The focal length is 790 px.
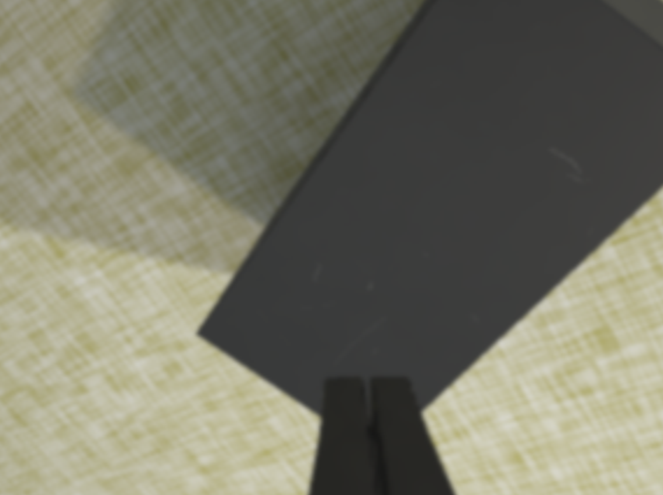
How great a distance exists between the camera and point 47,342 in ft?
1.44

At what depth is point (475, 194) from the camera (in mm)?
232

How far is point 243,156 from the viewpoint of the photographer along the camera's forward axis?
0.35 meters

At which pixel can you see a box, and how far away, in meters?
(475, 166), 0.228 meters

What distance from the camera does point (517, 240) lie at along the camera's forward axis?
23.6 centimetres

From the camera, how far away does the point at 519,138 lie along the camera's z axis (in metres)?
0.22

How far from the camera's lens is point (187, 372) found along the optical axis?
1.394 ft

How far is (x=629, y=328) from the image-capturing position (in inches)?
13.83
